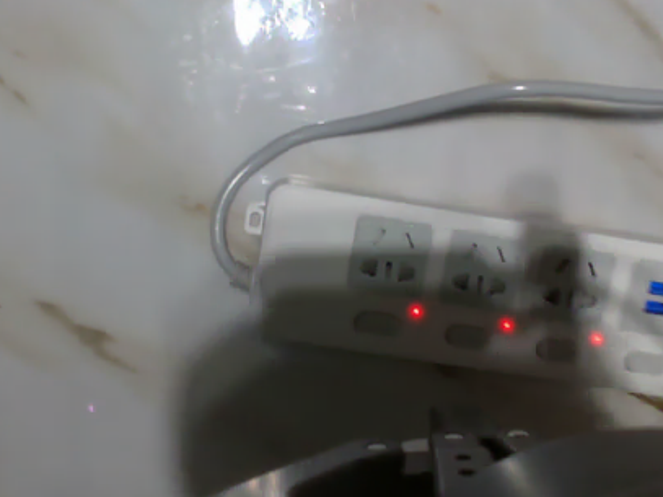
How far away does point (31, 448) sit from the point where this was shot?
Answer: about 36.0cm
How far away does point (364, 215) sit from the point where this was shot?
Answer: about 32.1cm
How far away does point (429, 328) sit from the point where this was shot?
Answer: about 33.0cm
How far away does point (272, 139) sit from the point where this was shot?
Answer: about 34.4cm
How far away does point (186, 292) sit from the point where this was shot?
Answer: about 35.3cm
